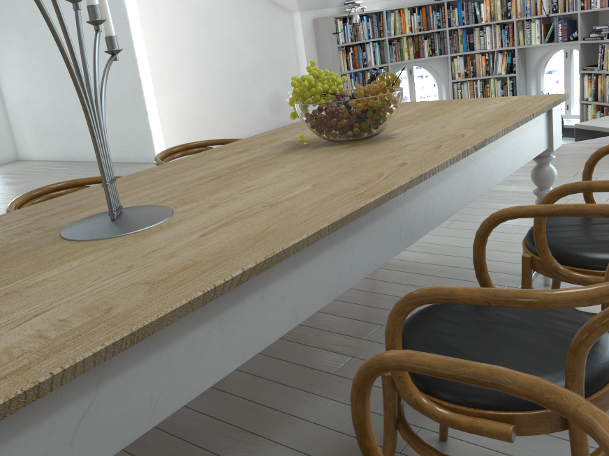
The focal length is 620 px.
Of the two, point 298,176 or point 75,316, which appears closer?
point 75,316

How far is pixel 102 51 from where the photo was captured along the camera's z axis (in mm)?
6978

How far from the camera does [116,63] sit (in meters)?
6.89

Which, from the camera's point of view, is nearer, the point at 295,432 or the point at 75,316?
the point at 75,316

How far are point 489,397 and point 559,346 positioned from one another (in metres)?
0.21

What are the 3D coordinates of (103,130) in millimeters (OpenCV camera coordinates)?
(-469, -228, 1423)

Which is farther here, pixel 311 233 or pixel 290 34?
pixel 290 34

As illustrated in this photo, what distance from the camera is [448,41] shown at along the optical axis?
905 cm

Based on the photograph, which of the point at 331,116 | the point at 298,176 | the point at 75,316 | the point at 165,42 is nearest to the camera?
the point at 75,316

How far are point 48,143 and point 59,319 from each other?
8085 millimetres

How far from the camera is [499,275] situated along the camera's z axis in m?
2.84

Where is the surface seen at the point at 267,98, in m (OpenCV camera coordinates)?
(-0.49, -1.71, 8.12)

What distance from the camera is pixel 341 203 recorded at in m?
1.36

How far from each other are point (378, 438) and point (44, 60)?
24.3 ft

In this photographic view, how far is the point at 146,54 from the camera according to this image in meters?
6.54

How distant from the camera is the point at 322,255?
4.23ft

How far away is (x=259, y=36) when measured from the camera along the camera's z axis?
791cm

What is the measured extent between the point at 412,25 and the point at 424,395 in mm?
8570

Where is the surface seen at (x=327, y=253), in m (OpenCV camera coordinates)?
(0.05, 0.05, 1.30)

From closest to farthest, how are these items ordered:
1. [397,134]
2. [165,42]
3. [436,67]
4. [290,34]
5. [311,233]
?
1. [311,233]
2. [397,134]
3. [165,42]
4. [290,34]
5. [436,67]

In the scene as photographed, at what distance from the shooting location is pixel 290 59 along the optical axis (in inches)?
332

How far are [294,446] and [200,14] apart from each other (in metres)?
6.20

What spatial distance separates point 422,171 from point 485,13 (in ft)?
26.9
